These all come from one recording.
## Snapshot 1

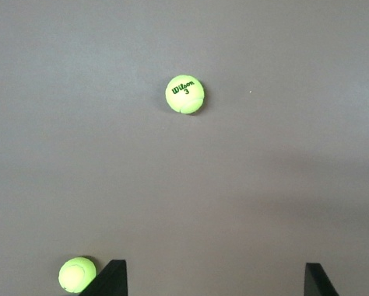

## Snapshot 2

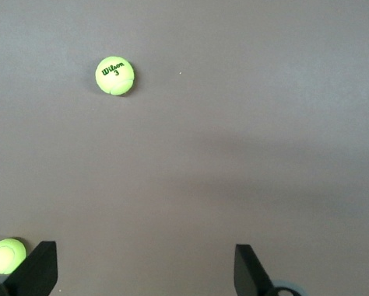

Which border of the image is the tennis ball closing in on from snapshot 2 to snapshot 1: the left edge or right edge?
right edge
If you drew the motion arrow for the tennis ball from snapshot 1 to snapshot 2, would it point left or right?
left
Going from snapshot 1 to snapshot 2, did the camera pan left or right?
right
